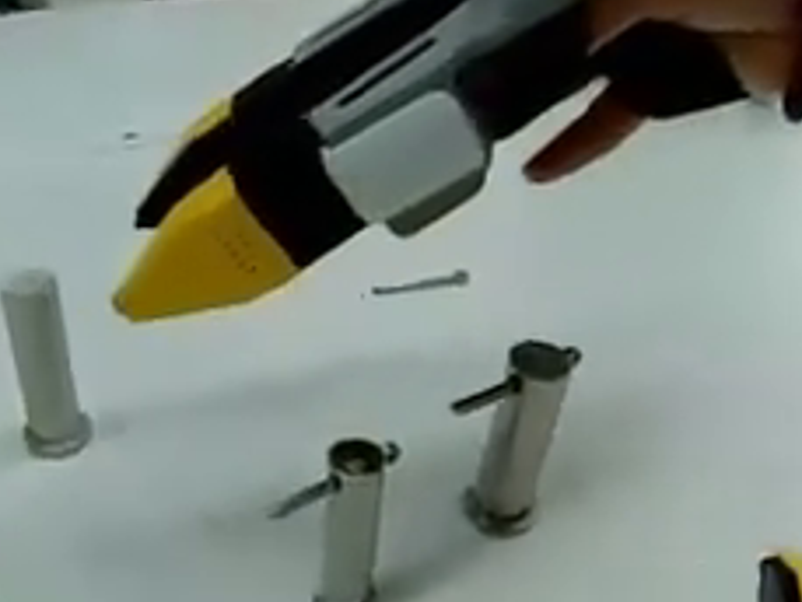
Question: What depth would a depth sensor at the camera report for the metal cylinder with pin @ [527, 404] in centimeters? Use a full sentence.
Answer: The metal cylinder with pin @ [527, 404] is at a depth of 20.7 cm.

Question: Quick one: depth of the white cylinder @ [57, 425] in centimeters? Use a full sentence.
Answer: Measured from the camera, the white cylinder @ [57, 425] is 23.9 cm away.

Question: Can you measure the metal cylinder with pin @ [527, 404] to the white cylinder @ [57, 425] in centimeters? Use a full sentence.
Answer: The white cylinder @ [57, 425] lies at a distance from the metal cylinder with pin @ [527, 404] of about 15.8 cm.

